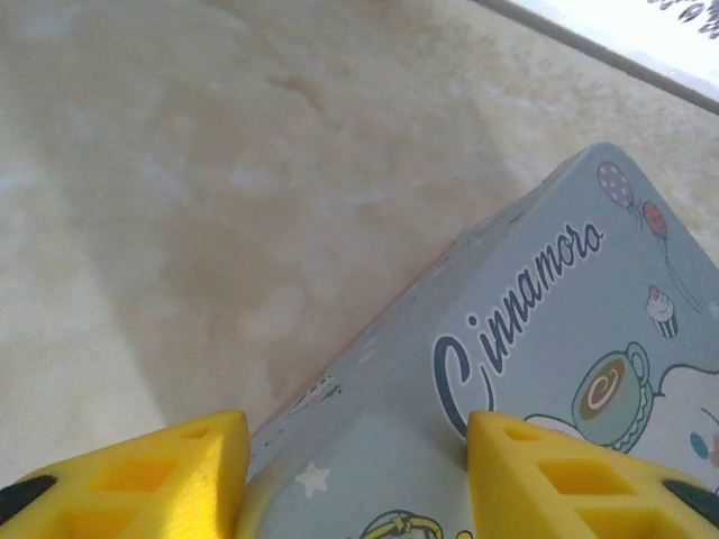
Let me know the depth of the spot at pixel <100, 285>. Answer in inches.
That's 5.7 inches.
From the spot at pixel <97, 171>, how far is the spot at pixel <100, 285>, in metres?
It's about 0.042 metres.
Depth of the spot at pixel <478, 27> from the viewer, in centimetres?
The spot at pixel <478, 27> sits about 27.5 centimetres away.
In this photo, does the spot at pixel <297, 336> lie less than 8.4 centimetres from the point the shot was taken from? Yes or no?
no
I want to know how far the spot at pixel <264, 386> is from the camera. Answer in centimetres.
Depth: 15.5 centimetres.
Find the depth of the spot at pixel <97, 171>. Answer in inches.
Close to 6.1 inches.
